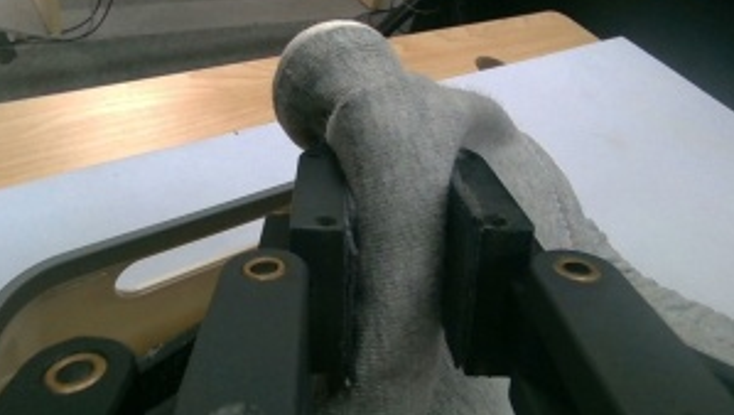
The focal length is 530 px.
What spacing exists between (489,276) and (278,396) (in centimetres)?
3.8

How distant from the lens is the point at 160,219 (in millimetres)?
323

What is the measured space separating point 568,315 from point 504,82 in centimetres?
53.1

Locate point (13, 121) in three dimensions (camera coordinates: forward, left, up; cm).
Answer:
(36.5, 25.6, 6.2)

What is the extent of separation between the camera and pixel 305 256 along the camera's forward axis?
0.256 feet

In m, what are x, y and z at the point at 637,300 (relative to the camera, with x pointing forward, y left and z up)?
(0.069, -0.033, -0.012)

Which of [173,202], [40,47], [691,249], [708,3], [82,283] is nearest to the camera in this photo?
[82,283]

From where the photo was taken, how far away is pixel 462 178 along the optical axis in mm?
91

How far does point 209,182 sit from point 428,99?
0.940 feet

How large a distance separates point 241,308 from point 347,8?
6.747ft

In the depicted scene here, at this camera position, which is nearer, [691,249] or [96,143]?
[96,143]

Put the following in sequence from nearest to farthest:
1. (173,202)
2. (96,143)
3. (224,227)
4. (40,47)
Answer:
1. (224,227)
2. (173,202)
3. (96,143)
4. (40,47)

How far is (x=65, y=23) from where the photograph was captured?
1.458 metres

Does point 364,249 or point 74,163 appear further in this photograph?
point 74,163

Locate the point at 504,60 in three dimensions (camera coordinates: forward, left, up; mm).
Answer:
(638, -163, 176)

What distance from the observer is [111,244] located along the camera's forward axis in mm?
204

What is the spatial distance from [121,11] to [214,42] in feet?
1.026

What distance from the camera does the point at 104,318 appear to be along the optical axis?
0.222m

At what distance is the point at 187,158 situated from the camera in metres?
0.363

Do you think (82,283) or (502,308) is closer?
(502,308)

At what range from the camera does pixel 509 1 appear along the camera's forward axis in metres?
1.480

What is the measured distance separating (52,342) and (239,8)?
1761 mm

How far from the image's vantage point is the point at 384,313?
0.087 m
